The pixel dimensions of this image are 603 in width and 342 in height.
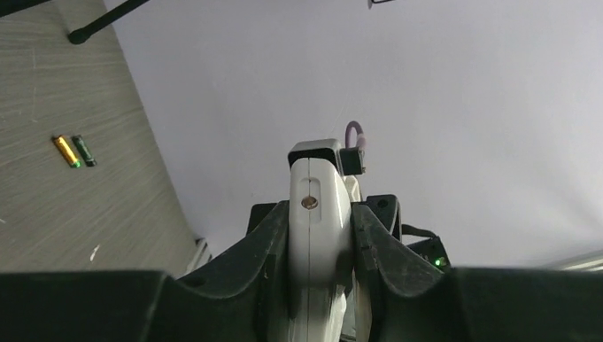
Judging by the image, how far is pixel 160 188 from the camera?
0.706m

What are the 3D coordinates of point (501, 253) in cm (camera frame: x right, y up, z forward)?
(46.5, -19.2, 85.9)

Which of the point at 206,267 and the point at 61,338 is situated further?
the point at 206,267

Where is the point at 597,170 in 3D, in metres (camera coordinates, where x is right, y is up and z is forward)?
(0.661, 0.001, 0.803)

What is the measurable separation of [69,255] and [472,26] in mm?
743

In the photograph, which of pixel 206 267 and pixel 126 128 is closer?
pixel 206 267

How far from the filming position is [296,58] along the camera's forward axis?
28.37 inches

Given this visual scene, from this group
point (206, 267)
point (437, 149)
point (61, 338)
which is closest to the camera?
point (61, 338)

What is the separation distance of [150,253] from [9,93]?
0.973 feet

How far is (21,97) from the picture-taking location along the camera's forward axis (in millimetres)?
430

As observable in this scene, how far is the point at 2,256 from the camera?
0.360 meters

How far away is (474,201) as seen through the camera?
2.687 feet

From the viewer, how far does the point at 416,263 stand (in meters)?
0.085

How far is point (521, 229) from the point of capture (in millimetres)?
842

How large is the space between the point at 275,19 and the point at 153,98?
0.271 meters

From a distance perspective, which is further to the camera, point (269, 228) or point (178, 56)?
point (178, 56)

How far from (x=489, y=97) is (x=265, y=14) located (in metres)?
0.471

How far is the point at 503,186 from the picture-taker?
809mm

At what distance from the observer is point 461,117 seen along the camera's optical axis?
76.2 centimetres

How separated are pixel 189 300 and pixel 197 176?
764 millimetres

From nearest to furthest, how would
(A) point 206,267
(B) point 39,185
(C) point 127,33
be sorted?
(A) point 206,267
(B) point 39,185
(C) point 127,33

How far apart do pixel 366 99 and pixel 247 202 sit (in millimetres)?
320

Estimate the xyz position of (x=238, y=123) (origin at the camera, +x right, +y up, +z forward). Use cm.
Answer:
(-12.1, 9.3, 75.4)
